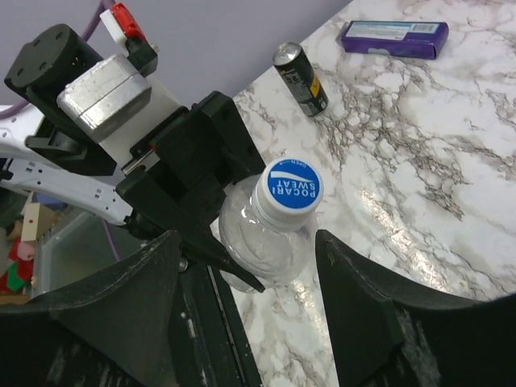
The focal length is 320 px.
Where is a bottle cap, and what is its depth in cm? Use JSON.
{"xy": [287, 195], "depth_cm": 14.6}
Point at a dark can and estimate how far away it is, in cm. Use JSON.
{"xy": [291, 62], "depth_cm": 53.1}
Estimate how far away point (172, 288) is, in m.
0.133
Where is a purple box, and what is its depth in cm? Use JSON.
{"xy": [411, 39], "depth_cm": 55.5}
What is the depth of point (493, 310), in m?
0.040
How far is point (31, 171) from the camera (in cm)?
46.6
